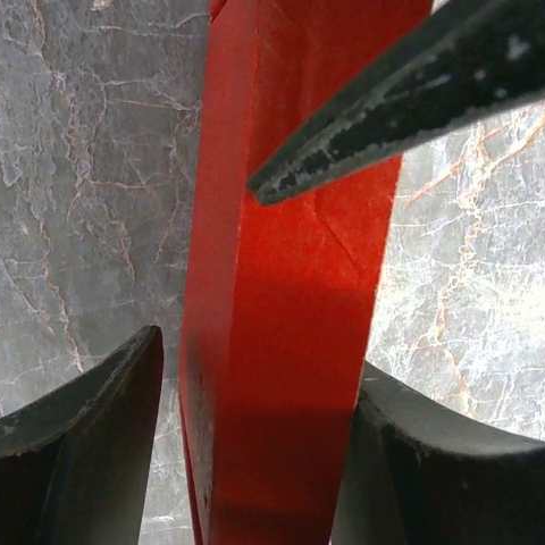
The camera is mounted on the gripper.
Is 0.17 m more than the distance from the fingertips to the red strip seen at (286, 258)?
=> Yes
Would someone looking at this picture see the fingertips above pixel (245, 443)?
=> Yes
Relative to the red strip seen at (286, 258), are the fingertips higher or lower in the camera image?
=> Lower
